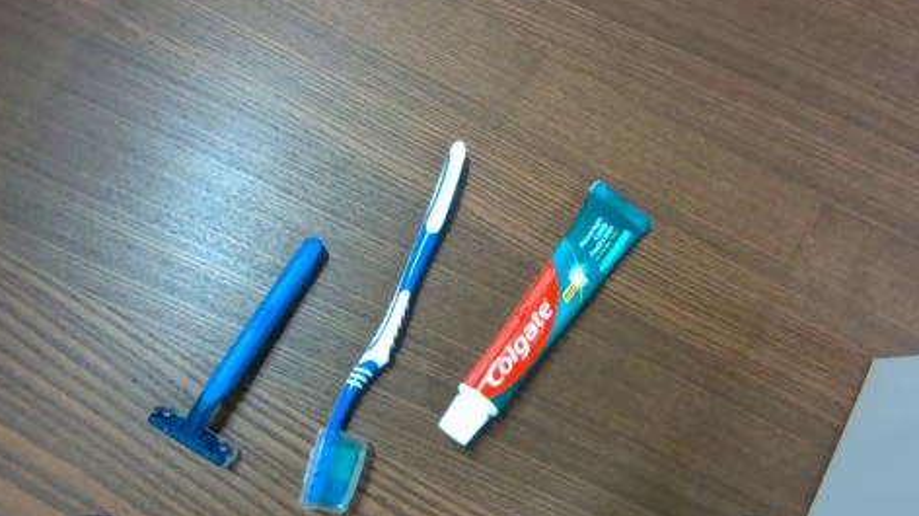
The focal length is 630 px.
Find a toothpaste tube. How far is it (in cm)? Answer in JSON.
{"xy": [610, 226], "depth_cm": 30.7}
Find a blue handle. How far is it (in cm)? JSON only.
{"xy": [285, 293], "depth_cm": 29.3}
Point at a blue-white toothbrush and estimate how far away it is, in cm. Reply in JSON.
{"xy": [337, 458], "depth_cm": 28.5}
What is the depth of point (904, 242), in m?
0.323
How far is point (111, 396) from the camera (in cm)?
29.5
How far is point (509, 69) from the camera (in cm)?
32.5
